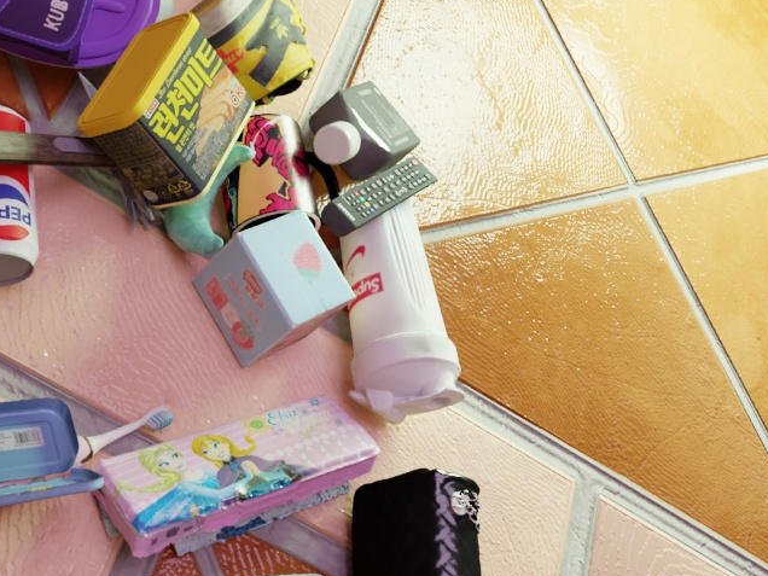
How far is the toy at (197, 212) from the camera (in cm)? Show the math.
Edge pixels: (166, 233), (253, 152)
Real size across the view ≈ 10.4 cm
Apparent size = sqrt((253 - 166)^2 + (233 - 152)^2) = 119 px
Focal length ≈ 1110 px
Distance from the camera = focal length * real size / apparent size = 1110 * 10.4 / 119 = 97.0 cm
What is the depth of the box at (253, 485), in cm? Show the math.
Edge pixels: (107, 515), (373, 438)
Real size across the view ≈ 22.2 cm
Apparent size = sqrt((373 - 107)^2 + (515 - 438)^2) = 277 px
Distance from the camera = focal length * real size / apparent size = 1110 * 22.2 / 277 = 89.0 cm
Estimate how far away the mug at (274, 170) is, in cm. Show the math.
Edge pixels: (259, 108), (259, 223)
Real size across the view ≈ 10.5 cm
Apparent size = 223 - 108 = 115 px
Distance from the camera = focal length * real size / apparent size = 1110 * 10.5 / 115 = 101.3 cm
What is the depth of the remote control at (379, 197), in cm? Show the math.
Edge pixels: (325, 224), (425, 165)
Real size across the view ≈ 10.6 cm
Apparent size = sqrt((425 - 325)^2 + (224 - 165)^2) = 116 px
Distance from the camera = focal length * real size / apparent size = 1110 * 10.6 / 116 = 101.4 cm
